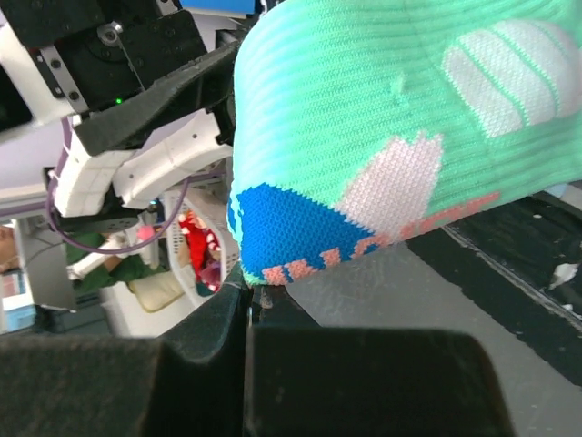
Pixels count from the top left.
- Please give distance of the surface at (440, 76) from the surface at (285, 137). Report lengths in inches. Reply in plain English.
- It's about 2.2 in.
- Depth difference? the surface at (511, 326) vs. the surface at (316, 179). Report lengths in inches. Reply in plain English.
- Around 10.9 in deeper.
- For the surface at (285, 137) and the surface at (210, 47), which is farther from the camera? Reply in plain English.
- The surface at (210, 47) is the farther one.
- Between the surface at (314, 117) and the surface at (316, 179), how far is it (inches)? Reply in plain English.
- roughly 0.8 in
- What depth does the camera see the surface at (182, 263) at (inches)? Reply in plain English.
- Depth: 38.9 in.
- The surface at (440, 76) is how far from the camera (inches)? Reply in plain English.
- It's 5.0 in away.
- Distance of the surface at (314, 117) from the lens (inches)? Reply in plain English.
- Somewhere near 4.7 in.
